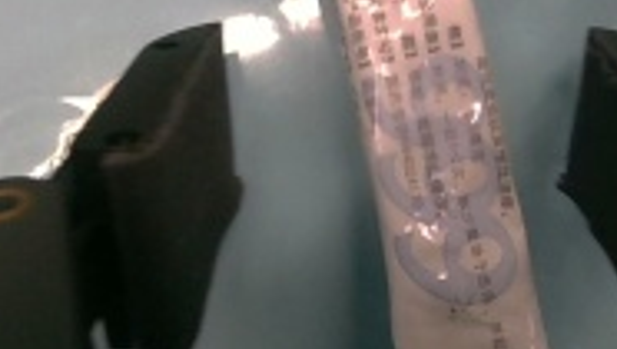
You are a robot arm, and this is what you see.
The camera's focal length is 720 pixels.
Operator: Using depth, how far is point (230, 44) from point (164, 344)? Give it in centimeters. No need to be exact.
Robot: 5cm
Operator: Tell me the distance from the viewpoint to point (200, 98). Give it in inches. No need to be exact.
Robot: 3in
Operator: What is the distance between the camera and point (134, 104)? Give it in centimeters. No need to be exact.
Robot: 8cm
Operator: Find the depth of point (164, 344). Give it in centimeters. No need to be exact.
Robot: 8cm
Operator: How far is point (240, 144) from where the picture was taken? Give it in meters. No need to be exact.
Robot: 0.11m
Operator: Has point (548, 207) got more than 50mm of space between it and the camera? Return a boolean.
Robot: true
